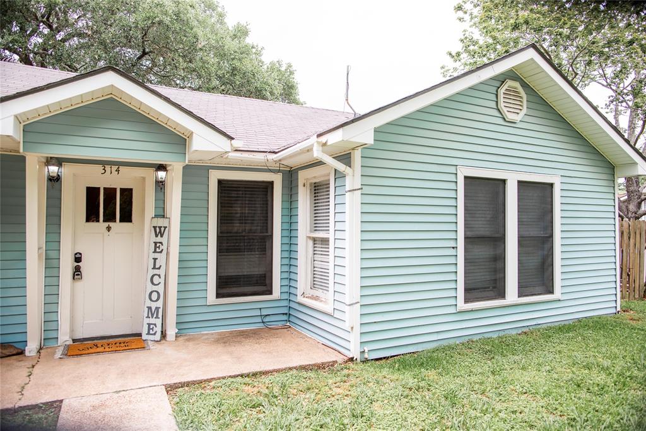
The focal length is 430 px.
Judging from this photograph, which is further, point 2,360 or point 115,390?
point 2,360

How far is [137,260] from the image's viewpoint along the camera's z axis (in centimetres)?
536

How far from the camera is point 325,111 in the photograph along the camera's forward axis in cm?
852

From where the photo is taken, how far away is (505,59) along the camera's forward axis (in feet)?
17.9

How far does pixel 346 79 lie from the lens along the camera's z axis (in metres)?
6.30

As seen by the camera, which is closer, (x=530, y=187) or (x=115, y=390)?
(x=115, y=390)

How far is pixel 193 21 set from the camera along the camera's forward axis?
17.1 metres

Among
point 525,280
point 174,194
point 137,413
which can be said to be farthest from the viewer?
point 525,280

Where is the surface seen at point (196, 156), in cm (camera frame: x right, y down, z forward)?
(-136, -63, 456)

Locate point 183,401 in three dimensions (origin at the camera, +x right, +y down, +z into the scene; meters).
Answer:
(-1.13, 1.51, 3.46)

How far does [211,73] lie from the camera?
17.8 metres

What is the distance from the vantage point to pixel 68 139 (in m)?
3.94

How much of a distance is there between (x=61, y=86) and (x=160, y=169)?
1.56 metres

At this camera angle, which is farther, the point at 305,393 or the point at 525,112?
the point at 525,112

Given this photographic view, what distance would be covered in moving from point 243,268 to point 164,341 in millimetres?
1304

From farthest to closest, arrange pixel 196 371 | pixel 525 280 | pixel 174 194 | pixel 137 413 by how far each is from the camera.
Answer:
pixel 525 280 > pixel 174 194 > pixel 196 371 > pixel 137 413

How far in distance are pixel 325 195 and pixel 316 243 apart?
643 millimetres

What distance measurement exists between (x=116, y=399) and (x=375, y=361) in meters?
2.56

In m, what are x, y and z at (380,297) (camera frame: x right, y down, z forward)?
(0.64, 0.92, 4.77)

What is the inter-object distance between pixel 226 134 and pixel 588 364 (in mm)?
4517

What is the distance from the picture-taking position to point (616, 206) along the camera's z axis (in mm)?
6961

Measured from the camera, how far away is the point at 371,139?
4.43 meters

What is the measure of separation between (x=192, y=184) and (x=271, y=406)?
306 cm
